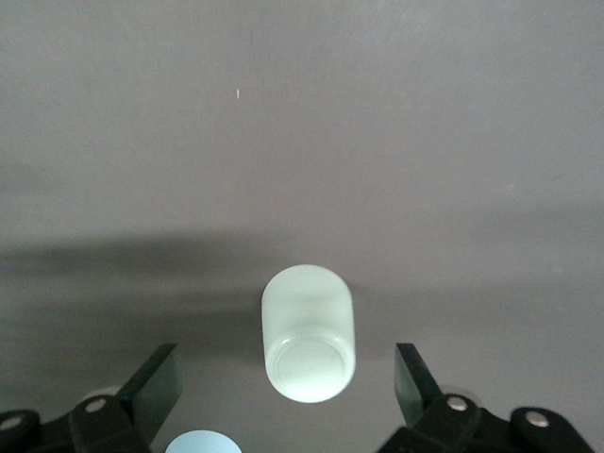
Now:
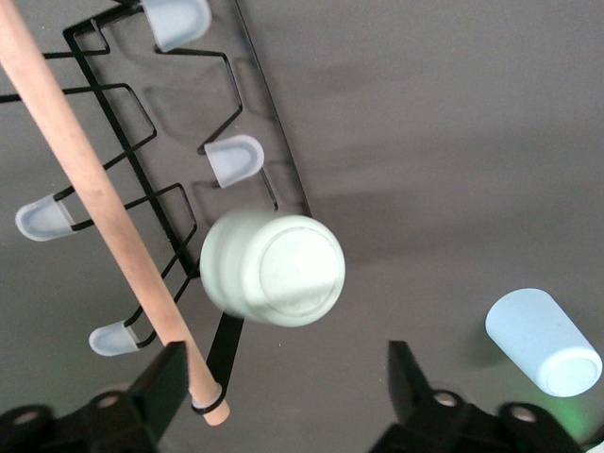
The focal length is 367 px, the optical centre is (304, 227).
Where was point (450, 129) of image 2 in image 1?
[90, 252]
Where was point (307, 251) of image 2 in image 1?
out of view
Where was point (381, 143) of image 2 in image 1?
[16, 256]
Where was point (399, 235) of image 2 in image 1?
[50, 354]
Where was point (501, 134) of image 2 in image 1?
[148, 265]
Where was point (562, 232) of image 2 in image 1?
[236, 375]
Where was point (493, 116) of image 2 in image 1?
[135, 245]
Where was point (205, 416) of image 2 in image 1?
out of view
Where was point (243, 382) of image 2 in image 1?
out of view
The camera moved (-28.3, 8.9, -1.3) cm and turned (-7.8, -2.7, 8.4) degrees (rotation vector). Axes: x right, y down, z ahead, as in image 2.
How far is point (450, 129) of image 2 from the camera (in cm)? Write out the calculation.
Same point in image 1: (90, 252)
Lens distortion: small
Without the rotation = (90, 252) rotated by (7.8, 2.7, -8.4) degrees = (116, 231)
Parallax in x = 116 − 450 = -334 px
Pixels from centre = 116 − 304 = -188 px
Depth = (focal length × move right − pixels from centre × move ahead) / parallax = (367 × (-28.3) − (-188) × (-1.3)) / (-334) = (-10386.1 − 244.4) / (-334) = -10630.5 / (-334) = 31.8 cm
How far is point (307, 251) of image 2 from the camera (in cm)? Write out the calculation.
Same point in image 1: out of view, so can't triangulate
Depth by eye ≈ 18.6 cm
